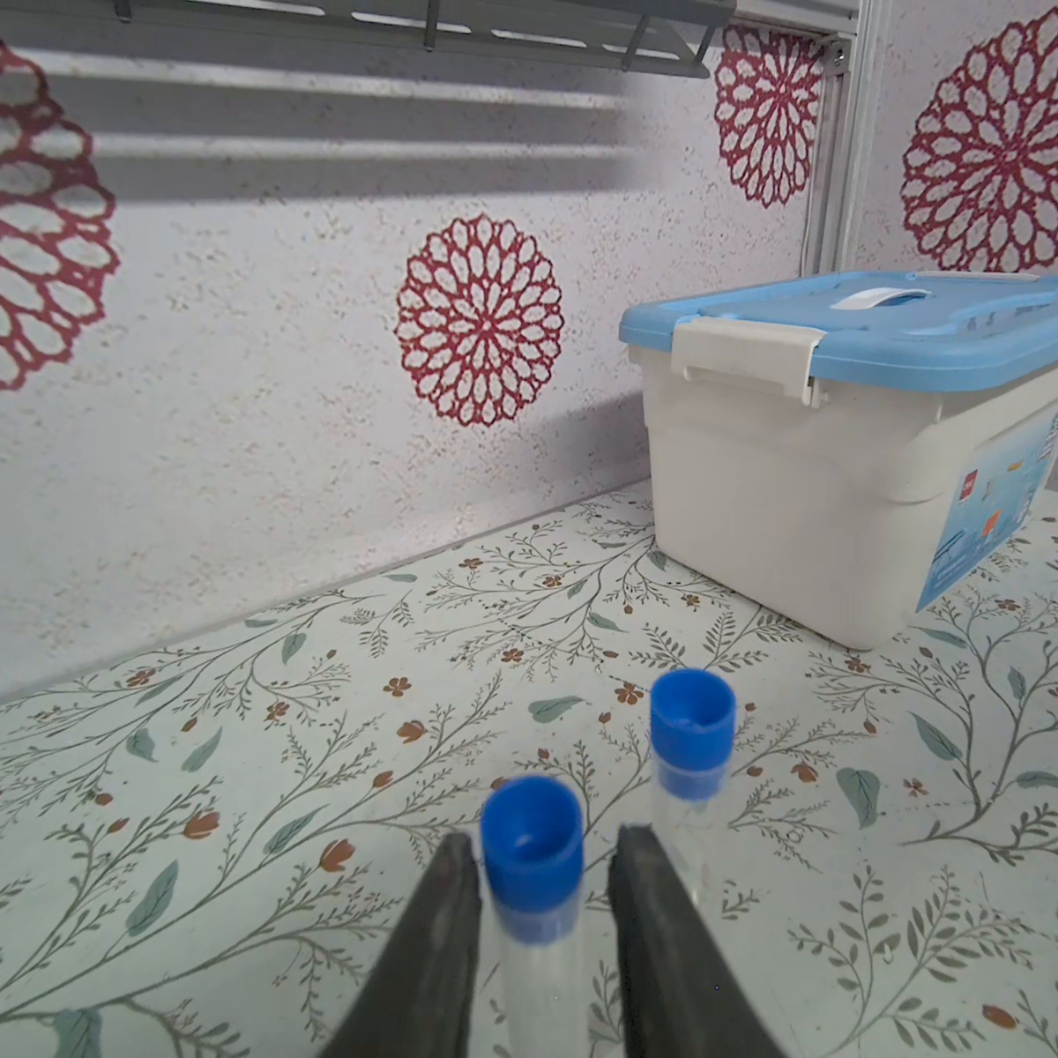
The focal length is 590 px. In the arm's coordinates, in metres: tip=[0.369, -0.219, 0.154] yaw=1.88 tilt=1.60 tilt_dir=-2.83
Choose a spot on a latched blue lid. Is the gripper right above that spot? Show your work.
Latched blue lid: at (932, 336)
Spot straight below the gripper: (549, 866)
Error right in the image ≈ 0.191 m
Error up in the image ≈ 0.234 m
Image right, in the arm's axes = (cos(yaw), sin(yaw)) = (cos(1.88), sin(1.88)) = (-0.304, 0.953)
Image up, in the arm's axes = (-sin(yaw), cos(yaw)) = (-0.953, -0.304)
Move = error right · image right + error up · image up = 0.191 · (-0.304, 0.953) + 0.234 · (-0.953, -0.304) = (-0.281, 0.111) m
Goal = tip + move = (0.369, -0.219) + (-0.281, 0.111) = (0.088, -0.108) m
Length of the move = √((-0.281)² + 0.111²) = 0.302 m
Lined up (within 0.02 m)? 0.302 ≥ 0.02, so no
